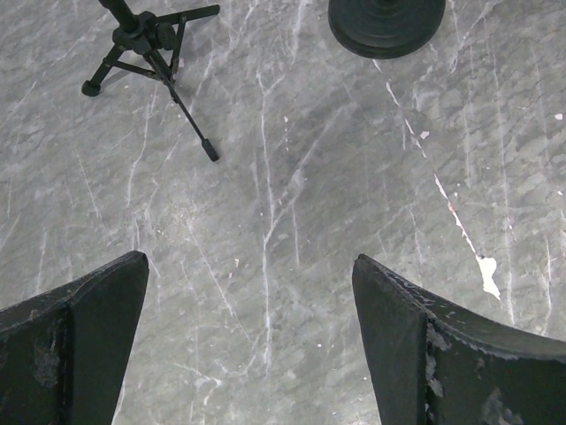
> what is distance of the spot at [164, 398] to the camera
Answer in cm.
about 33.1 centimeters
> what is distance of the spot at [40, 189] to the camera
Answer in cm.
about 39.3 centimeters
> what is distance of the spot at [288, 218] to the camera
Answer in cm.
about 35.2 centimeters
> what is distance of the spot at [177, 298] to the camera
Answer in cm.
about 34.9 centimeters
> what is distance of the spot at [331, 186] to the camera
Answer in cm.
about 35.3 centimeters
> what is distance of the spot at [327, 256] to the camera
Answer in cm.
about 34.0 centimeters
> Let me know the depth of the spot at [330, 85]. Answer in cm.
about 37.5 centimeters
